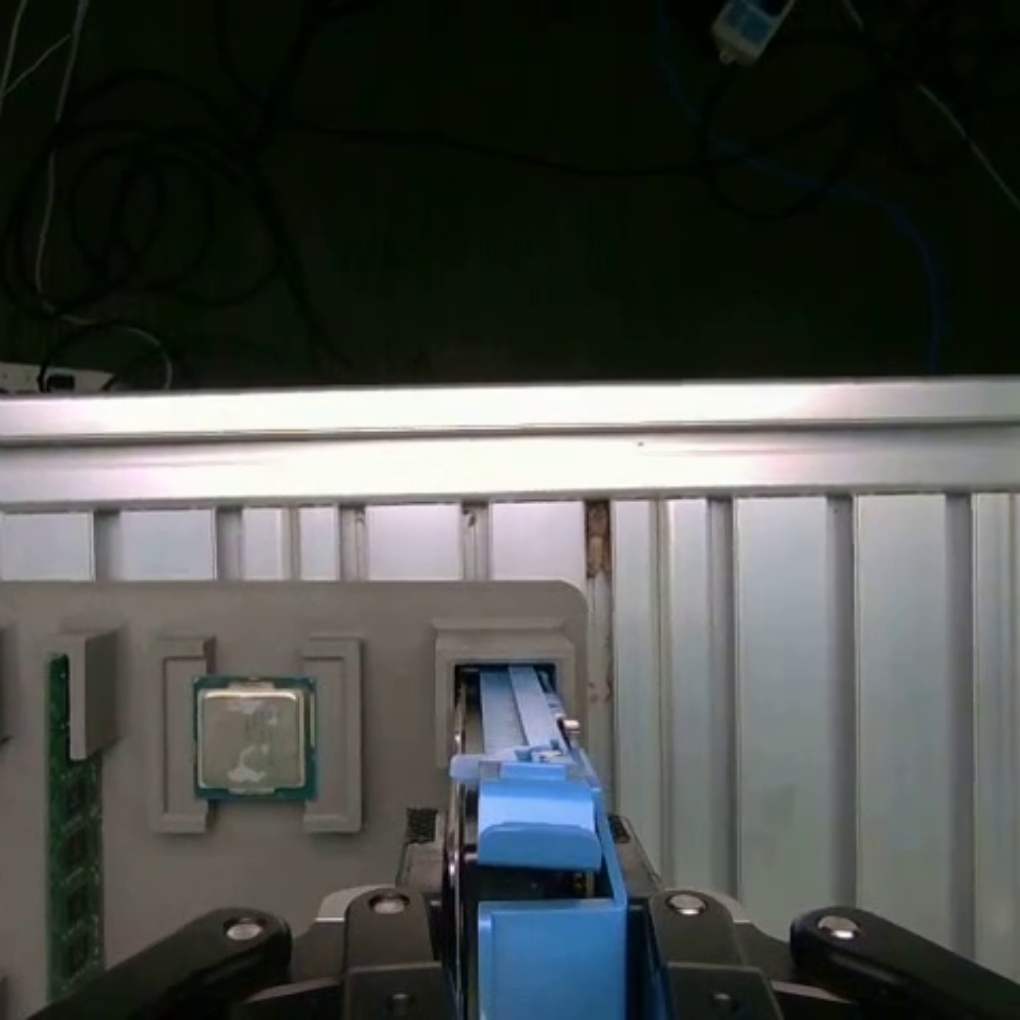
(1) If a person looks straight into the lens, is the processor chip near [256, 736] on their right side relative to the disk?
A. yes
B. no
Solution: A
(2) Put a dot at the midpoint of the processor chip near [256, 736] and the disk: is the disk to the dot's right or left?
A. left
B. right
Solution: B
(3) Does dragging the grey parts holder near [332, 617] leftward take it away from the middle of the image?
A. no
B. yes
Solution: B
